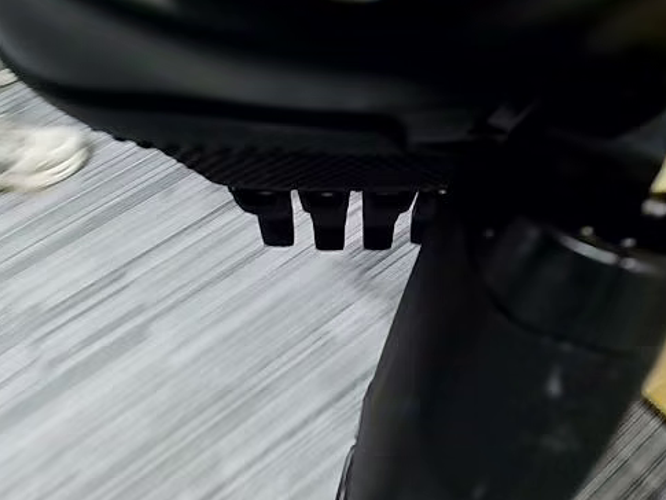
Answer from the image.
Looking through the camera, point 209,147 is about 0.066m away.
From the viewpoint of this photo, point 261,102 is 0.052m away.
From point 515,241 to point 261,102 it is 0.033m.
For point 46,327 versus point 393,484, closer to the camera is point 393,484.
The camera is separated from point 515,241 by 0.045m.
